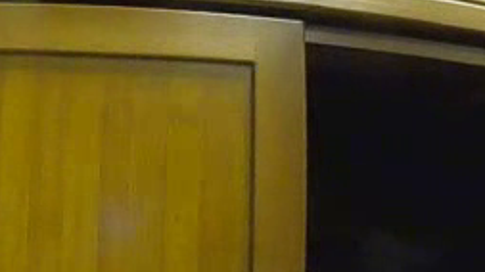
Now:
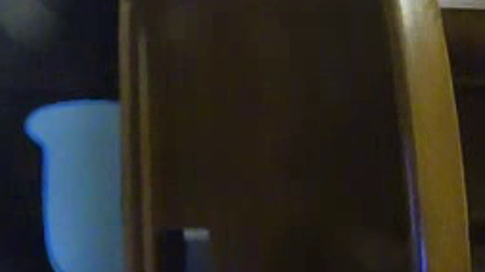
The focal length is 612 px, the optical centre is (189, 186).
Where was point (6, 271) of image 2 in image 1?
out of view
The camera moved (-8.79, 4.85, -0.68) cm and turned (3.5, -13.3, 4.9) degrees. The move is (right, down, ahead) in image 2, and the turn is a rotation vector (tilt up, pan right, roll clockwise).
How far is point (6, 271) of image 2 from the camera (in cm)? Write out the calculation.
Match in image 1: out of view, so can't triangulate
Depth by eye ≈ 78.2 cm
